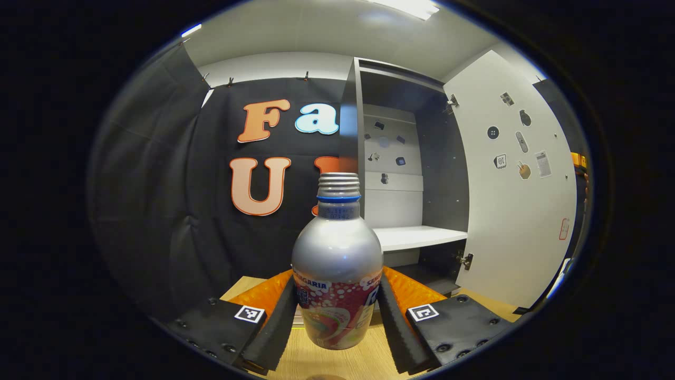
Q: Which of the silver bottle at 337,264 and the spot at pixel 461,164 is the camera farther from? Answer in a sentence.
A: When the silver bottle at 337,264 and the spot at pixel 461,164 are compared by camera distance, the farther is the spot at pixel 461,164.
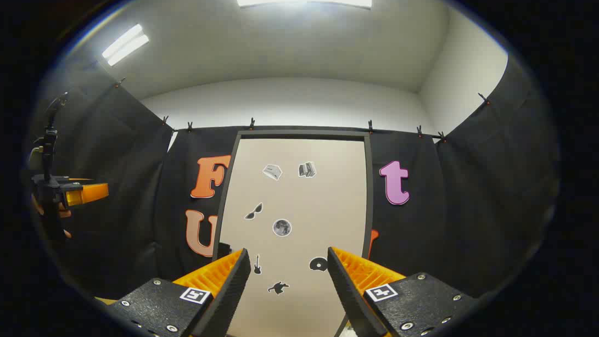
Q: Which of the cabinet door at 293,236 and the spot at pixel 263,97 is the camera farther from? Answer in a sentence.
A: When the cabinet door at 293,236 and the spot at pixel 263,97 are compared by camera distance, the farther is the spot at pixel 263,97.
